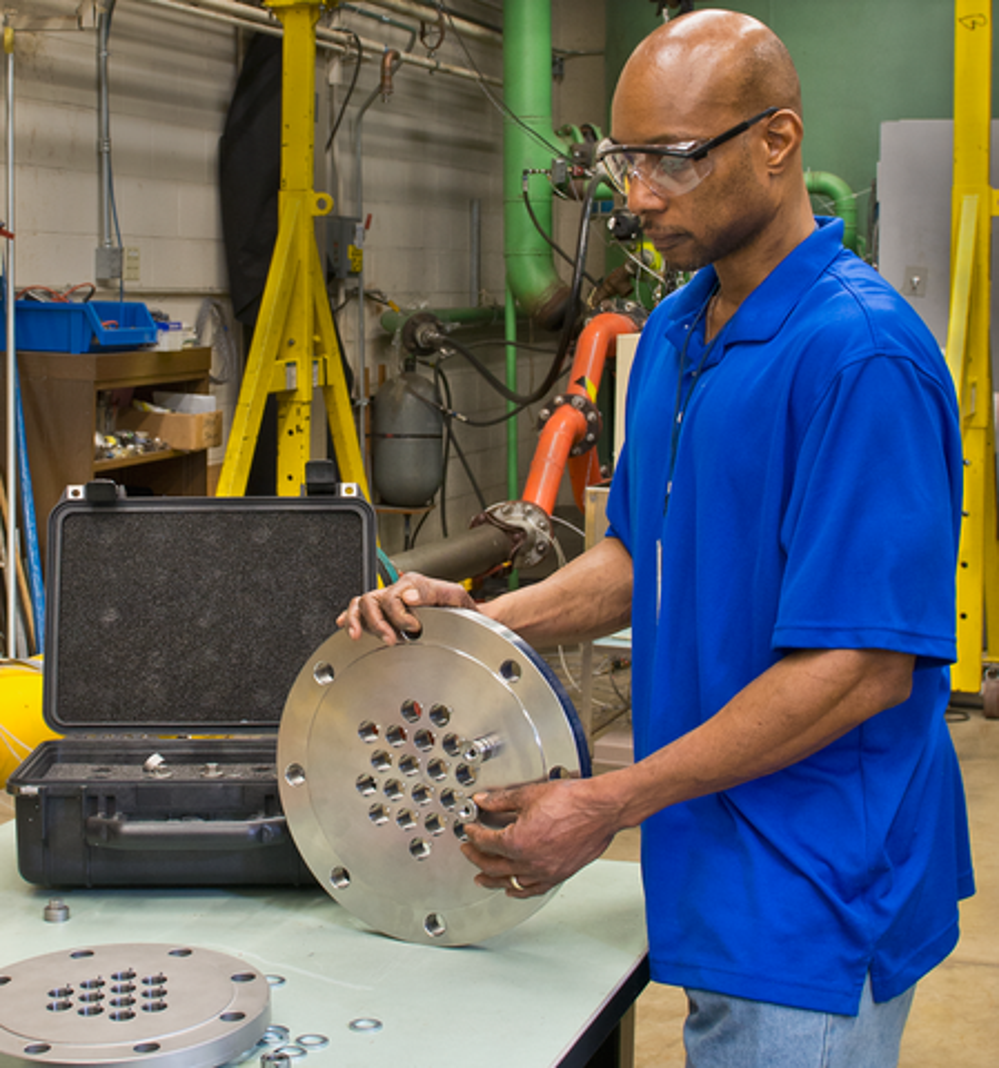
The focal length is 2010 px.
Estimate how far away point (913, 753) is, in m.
1.859
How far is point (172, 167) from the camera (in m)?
4.483
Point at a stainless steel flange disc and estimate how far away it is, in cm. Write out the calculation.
Location: (417, 768)
Endpoints: (368, 920), (470, 612)
Span in the image = sqrt((470 - 368)**2 + (920 - 612)**2) = 324 px
Real span ~ 31.2 cm
Depth = focal length * real span / span in the image = 2010 * 31.2 / 324 = 193.6 cm
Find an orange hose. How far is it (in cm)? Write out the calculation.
Location: (572, 417)
Endpoints: (541, 506), (610, 312)
Span in the image = sqrt((610 - 541)**2 + (506 - 312)**2) = 206 px
Real span ~ 45.3 cm
Depth = focal length * real span / span in the image = 2010 * 45.3 / 206 = 442.0 cm
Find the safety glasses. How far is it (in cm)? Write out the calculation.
Location: (666, 161)
Endpoints: (608, 176), (777, 110)
Span in the image = sqrt((777 - 608)**2 + (176 - 110)**2) = 181 px
Real span ~ 16.8 cm
Depth = focal length * real span / span in the image = 2010 * 16.8 / 181 = 186.6 cm
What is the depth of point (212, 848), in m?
2.054
